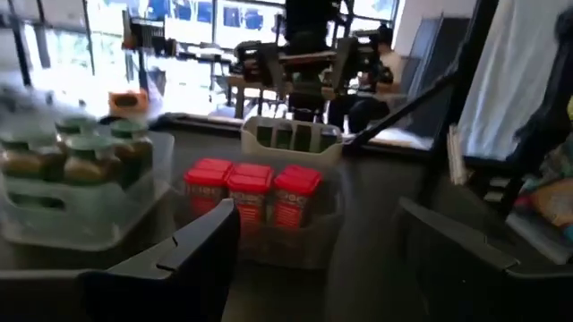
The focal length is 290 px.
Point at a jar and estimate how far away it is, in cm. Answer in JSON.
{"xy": [134, 146], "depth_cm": 37.4}
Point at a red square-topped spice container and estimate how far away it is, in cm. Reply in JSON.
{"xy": [208, 174], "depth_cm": 34.1}
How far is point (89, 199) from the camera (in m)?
0.29
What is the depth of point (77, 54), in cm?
349.5
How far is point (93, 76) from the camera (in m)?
3.62
